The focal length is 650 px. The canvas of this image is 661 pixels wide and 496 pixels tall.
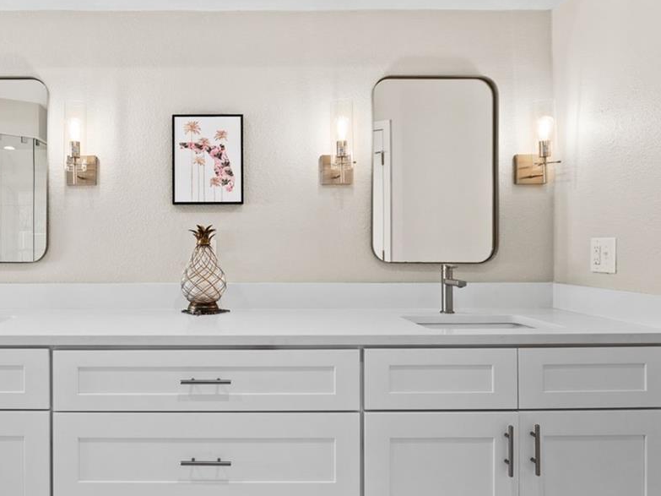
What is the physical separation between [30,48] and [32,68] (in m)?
0.08

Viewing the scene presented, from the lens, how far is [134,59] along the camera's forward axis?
244cm

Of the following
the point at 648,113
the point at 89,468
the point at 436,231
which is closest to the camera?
the point at 89,468

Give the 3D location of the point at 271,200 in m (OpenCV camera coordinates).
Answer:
(-0.24, -0.19, 2.57)

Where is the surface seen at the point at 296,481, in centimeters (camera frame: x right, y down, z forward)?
(-11, 69, 197)

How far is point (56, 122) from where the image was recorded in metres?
2.41

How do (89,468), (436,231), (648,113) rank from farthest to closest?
(436,231) > (648,113) > (89,468)

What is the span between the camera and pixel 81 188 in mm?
2424

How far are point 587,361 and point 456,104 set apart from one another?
1.10 m

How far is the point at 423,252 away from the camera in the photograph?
2673mm

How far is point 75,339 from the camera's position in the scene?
1831mm

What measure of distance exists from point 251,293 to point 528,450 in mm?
1071

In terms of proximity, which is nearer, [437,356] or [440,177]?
[437,356]

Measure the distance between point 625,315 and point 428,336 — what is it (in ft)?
2.39

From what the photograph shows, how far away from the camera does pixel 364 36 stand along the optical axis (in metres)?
2.61

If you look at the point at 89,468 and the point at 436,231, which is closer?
the point at 89,468

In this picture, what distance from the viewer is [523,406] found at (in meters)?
2.08

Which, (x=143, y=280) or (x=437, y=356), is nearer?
(x=437, y=356)

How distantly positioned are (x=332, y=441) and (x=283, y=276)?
77 cm

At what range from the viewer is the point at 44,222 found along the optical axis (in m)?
2.40

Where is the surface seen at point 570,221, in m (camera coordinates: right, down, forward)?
(0.88, -0.10, 2.68)

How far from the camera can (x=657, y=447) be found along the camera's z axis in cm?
216

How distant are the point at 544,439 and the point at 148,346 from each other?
121 centimetres
